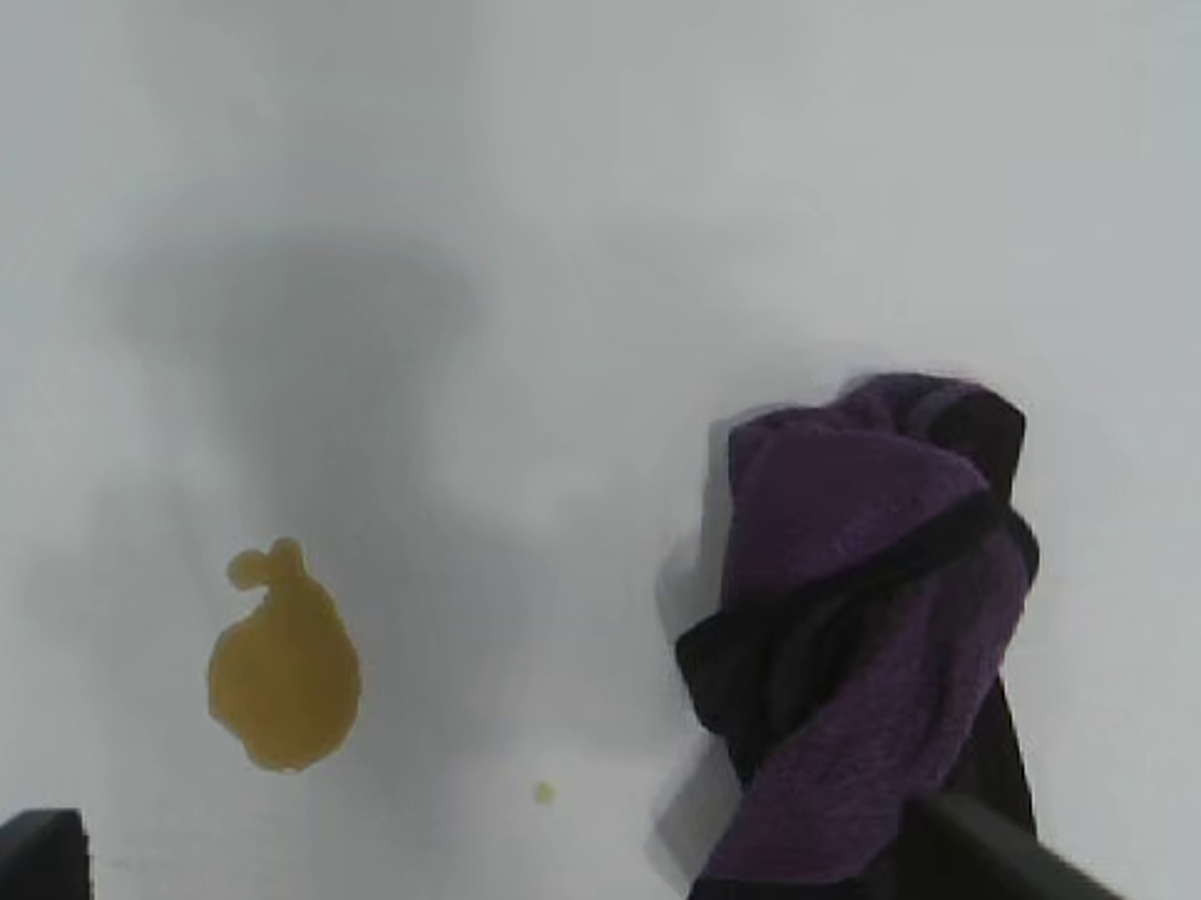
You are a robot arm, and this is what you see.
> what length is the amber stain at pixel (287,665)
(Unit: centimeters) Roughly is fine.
6
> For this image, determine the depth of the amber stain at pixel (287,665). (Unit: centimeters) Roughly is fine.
32
